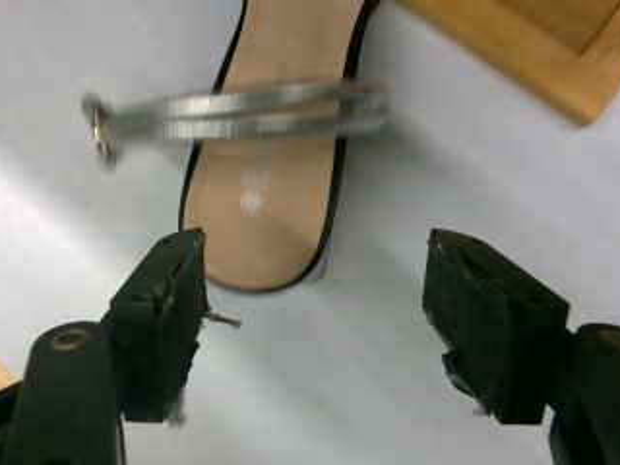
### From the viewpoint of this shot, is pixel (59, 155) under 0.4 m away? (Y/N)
Y

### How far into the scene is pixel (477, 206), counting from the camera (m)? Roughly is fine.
0.20

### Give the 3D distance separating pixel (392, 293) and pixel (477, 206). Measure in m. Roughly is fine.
0.06

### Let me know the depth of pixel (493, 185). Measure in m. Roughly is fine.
0.20

